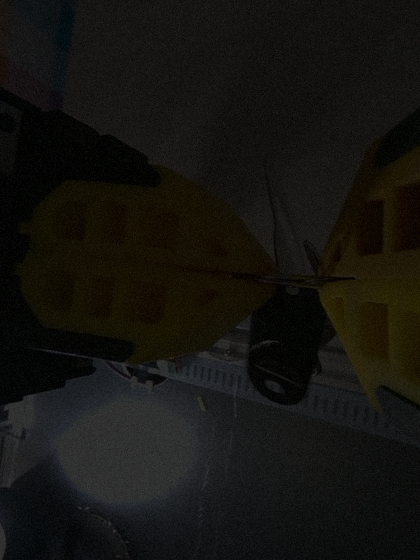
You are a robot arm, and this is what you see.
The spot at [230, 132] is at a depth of 47.8 centimeters.
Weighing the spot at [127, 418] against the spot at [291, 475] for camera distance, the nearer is the spot at [291, 475].
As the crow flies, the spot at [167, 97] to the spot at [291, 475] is 55.6 centimeters.
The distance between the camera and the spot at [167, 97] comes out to 52.7 centimeters.
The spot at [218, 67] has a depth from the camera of 49.3 centimeters.
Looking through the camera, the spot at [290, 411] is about 41.9 centimeters away.
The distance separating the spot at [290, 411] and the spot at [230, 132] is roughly 37.9 centimeters.
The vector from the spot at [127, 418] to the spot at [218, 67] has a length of 53.5 centimeters.
